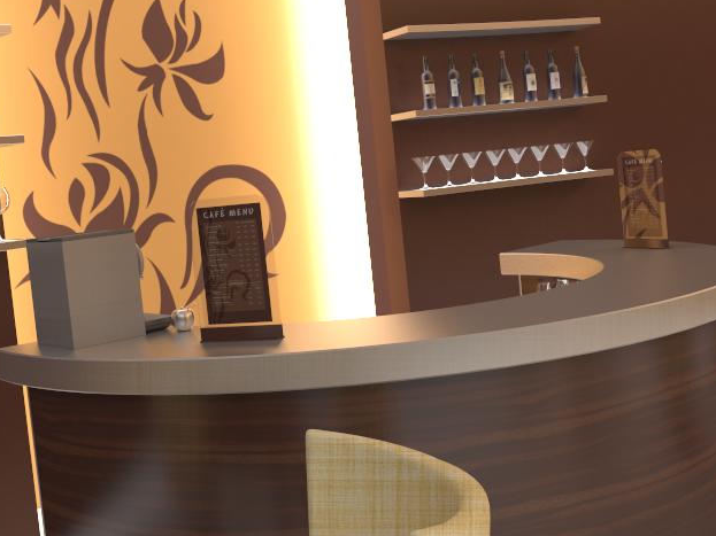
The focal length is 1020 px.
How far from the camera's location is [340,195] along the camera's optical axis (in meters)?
6.30

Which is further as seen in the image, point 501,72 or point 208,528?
point 501,72

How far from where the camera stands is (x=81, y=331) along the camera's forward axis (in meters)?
3.08

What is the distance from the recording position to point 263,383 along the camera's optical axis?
2.67m

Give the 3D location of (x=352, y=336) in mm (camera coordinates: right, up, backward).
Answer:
(-17, -188, -2806)

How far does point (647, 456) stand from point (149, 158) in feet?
11.2

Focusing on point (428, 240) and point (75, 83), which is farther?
point (428, 240)

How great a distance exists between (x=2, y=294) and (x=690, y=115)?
4215mm

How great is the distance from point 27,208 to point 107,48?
966 millimetres

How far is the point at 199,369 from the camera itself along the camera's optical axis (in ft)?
8.89

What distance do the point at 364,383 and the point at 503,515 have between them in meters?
0.54

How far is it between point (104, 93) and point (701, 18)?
143 inches

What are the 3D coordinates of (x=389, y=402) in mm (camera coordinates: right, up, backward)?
(81, -353, -2705)

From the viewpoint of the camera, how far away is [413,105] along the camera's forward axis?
5.63m

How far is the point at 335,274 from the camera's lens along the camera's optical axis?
6.29 metres

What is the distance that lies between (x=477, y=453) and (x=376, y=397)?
12.3 inches

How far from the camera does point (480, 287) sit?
5.88m

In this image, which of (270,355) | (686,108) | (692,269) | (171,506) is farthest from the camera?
(686,108)

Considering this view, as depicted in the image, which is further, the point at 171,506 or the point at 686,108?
the point at 686,108

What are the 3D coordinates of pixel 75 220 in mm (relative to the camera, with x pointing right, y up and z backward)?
(-1478, 246, -5268)

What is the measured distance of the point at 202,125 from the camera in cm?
571

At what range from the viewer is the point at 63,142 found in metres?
5.22

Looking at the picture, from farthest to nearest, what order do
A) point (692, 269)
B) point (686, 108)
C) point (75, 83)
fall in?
point (686, 108), point (75, 83), point (692, 269)
